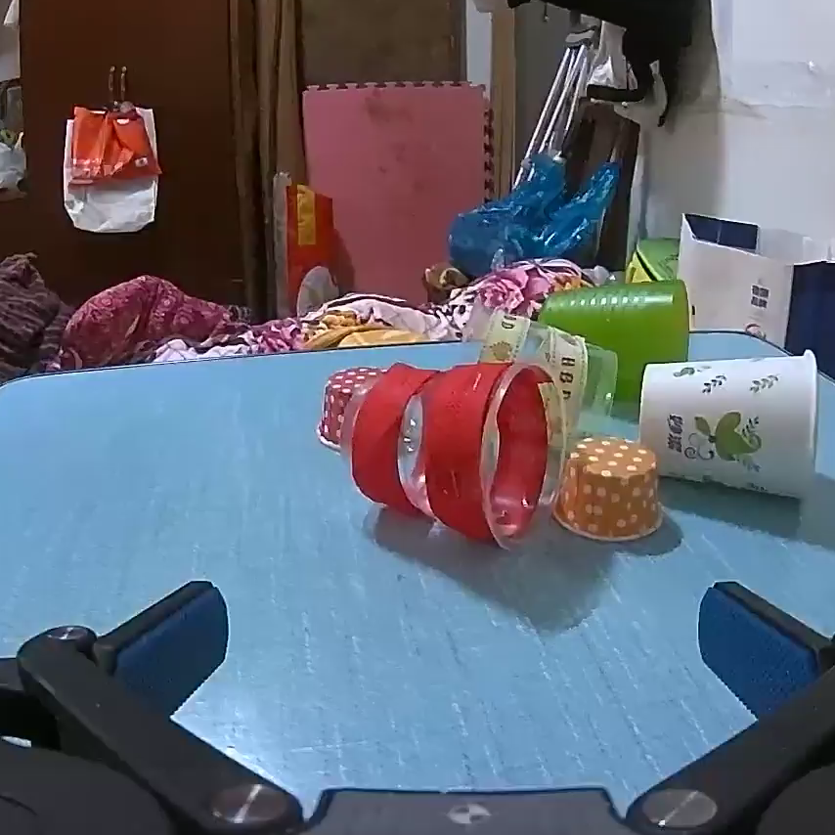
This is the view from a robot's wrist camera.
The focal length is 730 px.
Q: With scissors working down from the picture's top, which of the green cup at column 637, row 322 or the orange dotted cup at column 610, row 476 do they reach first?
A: the green cup
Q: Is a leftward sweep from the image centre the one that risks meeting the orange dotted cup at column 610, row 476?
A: no
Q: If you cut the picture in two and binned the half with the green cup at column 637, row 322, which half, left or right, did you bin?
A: right
